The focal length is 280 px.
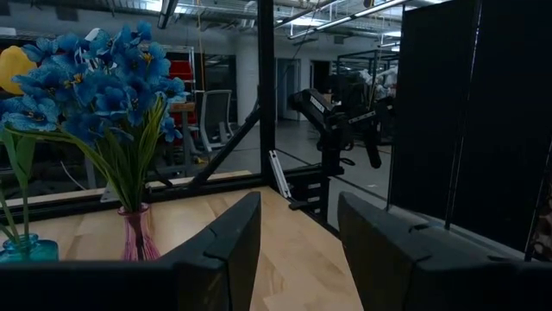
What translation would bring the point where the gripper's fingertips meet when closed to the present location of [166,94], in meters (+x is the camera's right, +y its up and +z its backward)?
(-0.124, 0.084, -0.174)

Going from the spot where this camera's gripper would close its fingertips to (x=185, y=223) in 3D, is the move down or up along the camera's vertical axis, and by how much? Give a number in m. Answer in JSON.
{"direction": "down", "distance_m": 0.123}

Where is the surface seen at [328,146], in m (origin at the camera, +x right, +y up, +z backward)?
(0.168, 0.039, -0.935)

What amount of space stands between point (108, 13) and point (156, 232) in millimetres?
5396

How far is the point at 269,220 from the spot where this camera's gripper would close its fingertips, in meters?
0.525

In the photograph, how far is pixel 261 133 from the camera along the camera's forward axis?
0.801m

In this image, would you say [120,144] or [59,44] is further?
[120,144]

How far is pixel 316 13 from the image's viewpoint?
4.692m

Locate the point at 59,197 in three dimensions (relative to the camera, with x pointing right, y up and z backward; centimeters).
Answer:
(-56.5, -10.2, -71.6)

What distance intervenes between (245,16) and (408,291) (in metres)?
5.422

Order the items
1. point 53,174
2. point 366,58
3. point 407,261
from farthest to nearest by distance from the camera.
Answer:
point 366,58 > point 53,174 > point 407,261

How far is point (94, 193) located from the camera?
73.1 centimetres

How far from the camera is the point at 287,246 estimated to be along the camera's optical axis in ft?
1.701

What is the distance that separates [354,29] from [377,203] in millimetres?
3491

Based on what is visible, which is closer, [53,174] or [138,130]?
[138,130]

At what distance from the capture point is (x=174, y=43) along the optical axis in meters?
4.723

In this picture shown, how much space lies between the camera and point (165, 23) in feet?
15.205

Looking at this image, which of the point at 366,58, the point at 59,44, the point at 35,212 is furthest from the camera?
the point at 366,58

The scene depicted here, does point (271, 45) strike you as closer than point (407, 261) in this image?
No

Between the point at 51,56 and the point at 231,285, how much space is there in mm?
286

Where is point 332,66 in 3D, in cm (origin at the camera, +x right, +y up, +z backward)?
(96.9, 162.8, -494.2)

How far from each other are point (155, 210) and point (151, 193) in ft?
0.241

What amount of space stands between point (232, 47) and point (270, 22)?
178.96 inches

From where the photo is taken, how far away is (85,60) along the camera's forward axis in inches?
9.82

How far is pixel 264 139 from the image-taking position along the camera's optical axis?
2.648 feet

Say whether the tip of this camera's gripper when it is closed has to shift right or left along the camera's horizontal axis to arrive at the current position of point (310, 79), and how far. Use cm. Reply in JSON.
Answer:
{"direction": "right", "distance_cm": 57.1}

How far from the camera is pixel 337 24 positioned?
4.716 meters
